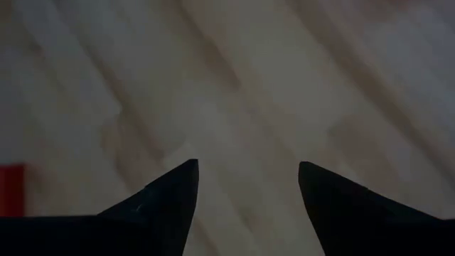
Still short of the red block after the jaws advance 3.4 inches straight ahead?
Answer:
Yes
In the wrist view, how should the gripper be shifted to sit in line with the red block, in inches?
Answer:
Left: 10.4 inches and down: 3.3 inches
